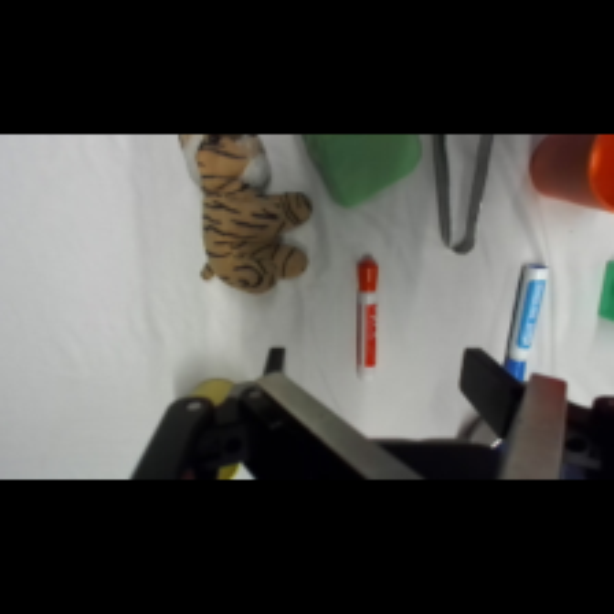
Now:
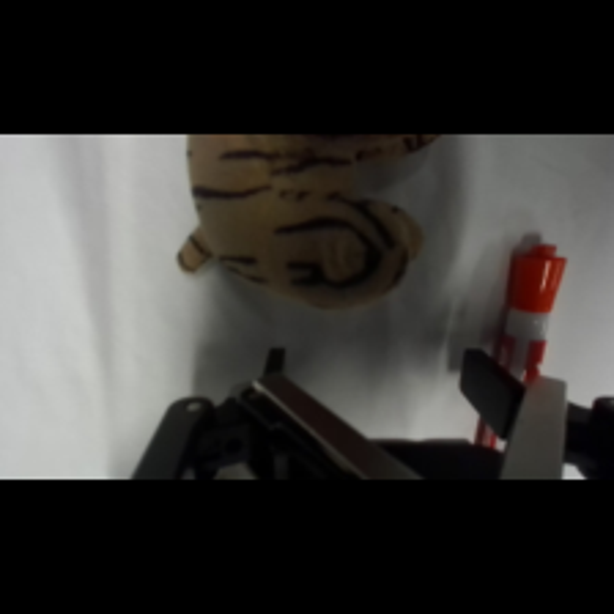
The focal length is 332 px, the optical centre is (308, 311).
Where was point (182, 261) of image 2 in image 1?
[204, 276]
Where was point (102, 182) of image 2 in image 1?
[166, 242]
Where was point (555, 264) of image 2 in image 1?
[371, 269]
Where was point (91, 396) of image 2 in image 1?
[163, 340]
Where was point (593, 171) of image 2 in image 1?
[388, 224]
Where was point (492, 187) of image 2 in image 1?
[341, 234]
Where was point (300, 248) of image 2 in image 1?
[240, 274]
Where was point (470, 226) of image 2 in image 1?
[334, 252]
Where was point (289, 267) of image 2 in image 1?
[238, 280]
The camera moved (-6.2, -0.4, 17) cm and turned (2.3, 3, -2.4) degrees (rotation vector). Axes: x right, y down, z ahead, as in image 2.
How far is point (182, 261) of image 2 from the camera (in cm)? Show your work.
In image 1: (204, 276)
Lens distortion: small
With the camera's turn undone = (204, 276) rotated by (-2.3, -3, 2.4) degrees = (186, 284)
Disparity in y = 284 - 261 = 23 px
Pixels from centre = 284 - 311 = -27 px
Depth = (focal length * move down - pixels from centre * move ahead) / disparity = (332 * (-0.4) - (-27) * 17) / 23 = (-132.8 - (-459)) / 23 = 326.2 / 23 = 14.2 cm
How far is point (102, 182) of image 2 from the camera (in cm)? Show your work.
In image 1: (166, 242)
Lens distortion: small
With the camera's turn undone = (166, 242) rotated by (-2.3, -3, 2.4) degrees = (149, 248)
Disparity in y = 248 - 182 = 66 px
Pixels from centre = 248 - 311 = -63 px
Depth = (focal length * move down - pixels from centre * move ahead) / disparity = (332 * (-0.4) - (-63) * 17) / 66 = (-132.8 - (-1071)) / 66 = 938.2 / 66 = 14.2 cm
